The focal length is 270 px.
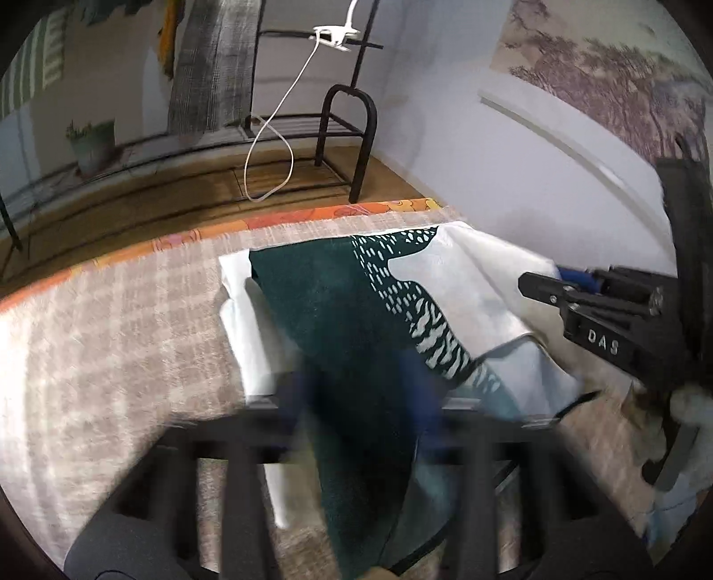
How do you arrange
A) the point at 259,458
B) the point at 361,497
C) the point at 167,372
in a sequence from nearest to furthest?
the point at 259,458
the point at 361,497
the point at 167,372

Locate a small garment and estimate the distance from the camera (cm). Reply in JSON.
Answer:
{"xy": [347, 312], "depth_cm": 15.2}

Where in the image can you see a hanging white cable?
(271, 134)

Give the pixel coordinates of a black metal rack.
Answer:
[347,130]

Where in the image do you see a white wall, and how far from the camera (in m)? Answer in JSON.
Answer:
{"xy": [513, 161], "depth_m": 0.711}

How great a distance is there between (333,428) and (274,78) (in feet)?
4.04

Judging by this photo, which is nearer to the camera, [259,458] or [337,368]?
[259,458]

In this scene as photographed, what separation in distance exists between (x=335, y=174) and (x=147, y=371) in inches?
40.08

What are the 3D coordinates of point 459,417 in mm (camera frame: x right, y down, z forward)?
(32, 41, 74)

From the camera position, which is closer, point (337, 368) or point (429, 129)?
point (337, 368)

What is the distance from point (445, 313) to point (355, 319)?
0.06 meters

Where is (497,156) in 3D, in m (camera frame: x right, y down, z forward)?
(0.471, -0.426, 0.756)

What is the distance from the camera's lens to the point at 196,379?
0.503ft

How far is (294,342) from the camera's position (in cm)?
13.0

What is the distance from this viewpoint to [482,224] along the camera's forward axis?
0.90 metres

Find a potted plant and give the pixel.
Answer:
(91, 143)

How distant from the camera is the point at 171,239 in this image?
0.23 meters

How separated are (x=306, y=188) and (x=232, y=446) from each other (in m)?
0.94

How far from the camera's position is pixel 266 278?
0.501 ft

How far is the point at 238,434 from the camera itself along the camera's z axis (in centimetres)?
6.7

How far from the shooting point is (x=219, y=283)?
20.9 cm

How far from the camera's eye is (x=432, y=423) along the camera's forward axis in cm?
7.4

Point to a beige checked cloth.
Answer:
(111, 321)
